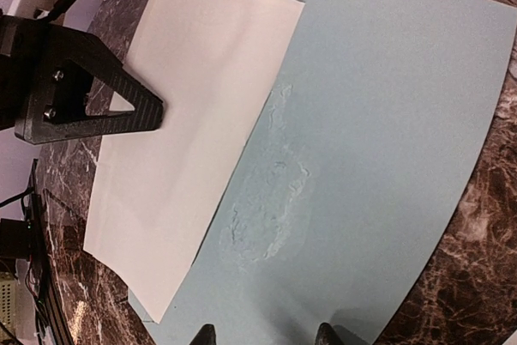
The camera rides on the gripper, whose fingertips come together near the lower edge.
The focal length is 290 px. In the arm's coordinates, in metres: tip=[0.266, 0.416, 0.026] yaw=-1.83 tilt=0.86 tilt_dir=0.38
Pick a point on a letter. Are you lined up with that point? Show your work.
Letter: at (196, 119)
Where the gripper would land if lowered vertically: (285, 329)
Offset right in the picture: about -0.046 m
Offset up in the picture: about 0.094 m
Picture right, in the arm's axes = (cos(yaw), sin(yaw)) = (cos(-1.83), sin(-1.83)) = (-0.256, -0.967)
Picture up, in the arm's axes = (-sin(yaw), cos(yaw)) = (0.967, -0.256)
Move = offset right * picture right + offset up * picture up = -0.046 * (-0.256, -0.967) + 0.094 * (0.967, -0.256) = (0.103, 0.020) m
Target = tip + move = (0.266, 0.416) + (0.103, 0.020) = (0.369, 0.436) m
Length of the move = sqrt(0.103^2 + 0.020^2) = 0.105 m
Lined up (within 0.02 m)? 0.105 >= 0.02, so no
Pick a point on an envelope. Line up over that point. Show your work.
Envelope: at (393, 110)
Where the gripper would land if lowered vertically: (285, 329)
Offset right in the picture: about 0.046 m
Offset up in the picture: about 0.076 m
Picture right, in the arm's axes = (cos(yaw), sin(yaw)) = (cos(-1.83), sin(-1.83)) = (-0.256, -0.967)
Picture up, in the arm's axes = (-sin(yaw), cos(yaw)) = (0.967, -0.256)
Move = offset right * picture right + offset up * picture up = 0.046 * (-0.256, -0.967) + 0.076 * (0.967, -0.256) = (0.062, -0.064) m
Target = tip + move = (0.266, 0.416) + (0.062, -0.064) = (0.328, 0.352) m
Length of the move = sqrt(0.062^2 + (-0.064)^2) = 0.089 m
Lined up before the move (within 0.02 m)? 0.089 >= 0.02, so no
